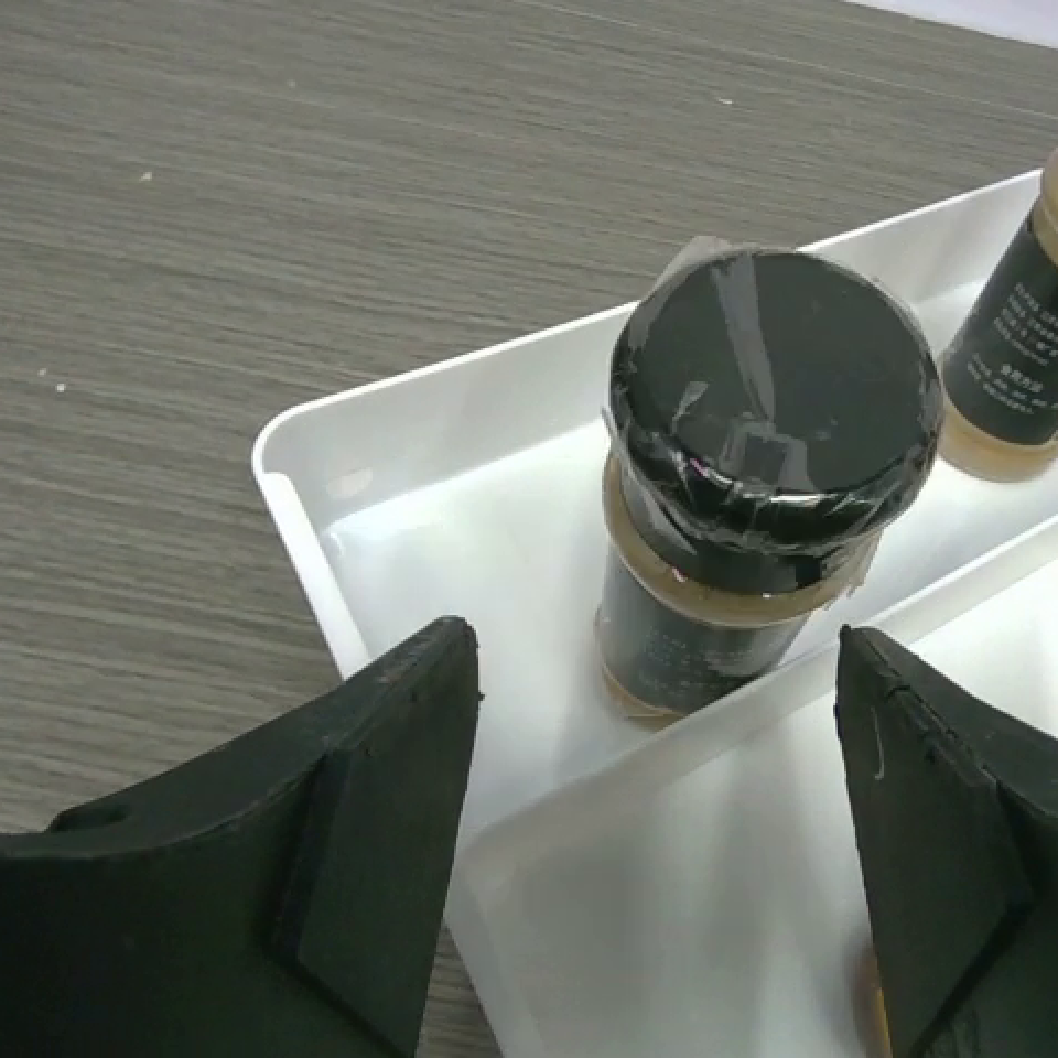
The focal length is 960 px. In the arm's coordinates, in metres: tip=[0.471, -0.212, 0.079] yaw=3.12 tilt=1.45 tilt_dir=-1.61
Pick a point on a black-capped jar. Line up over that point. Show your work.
Black-capped jar: at (772, 380)
Spot straight below the gripper: (655, 648)
Gap right in the picture ≈ 0.006 m
Gap up in the picture ≈ 0.010 m
Picture right, in the arm's axes = (cos(yaw), sin(yaw)) = (cos(3.12), sin(3.12)) = (-1.000, 0.022)
Picture up, in the arm's axes = (-sin(yaw), cos(yaw)) = (-0.022, -1.000)
Move = gap right × picture right + gap up × picture up = 0.006 × (-1.000, 0.022) + 0.010 × (-0.022, -1.000) = (-0.006, -0.010) m
Goal = tip + move = (0.471, -0.212) + (-0.006, -0.010) = (0.465, -0.222) m
Length of the move = √((-0.006)² + (-0.010)²) = 0.012 m
Lined up already (within 0.02 m)? 0.012 < 0.02, so yes
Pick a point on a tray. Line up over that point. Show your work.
Tray: at (655, 913)
Spot straight below the gripper: (655, 648)
Gap right in the picture ≈ 0.009 m
Gap up in the picture ≈ -0.029 m
Picture right, in the arm's axes = (cos(yaw), sin(yaw)) = (cos(3.12), sin(3.12)) = (-1.000, 0.022)
Picture up, in the arm's axes = (-sin(yaw), cos(yaw)) = (-0.022, -1.000)
Move = gap right × picture right + gap up × picture up = 0.009 × (-1.000, 0.022) + (-0.029) × (-0.022, -1.000) = (-0.008, 0.029) m
Goal = tip + move = (0.471, -0.212) + (-0.008, 0.029) = (0.463, -0.183) m
Length of the move = √((-0.008)² + 0.029²) = 0.030 m
Lined up already (within 0.02 m)? 0.030 ≥ 0.02, so no
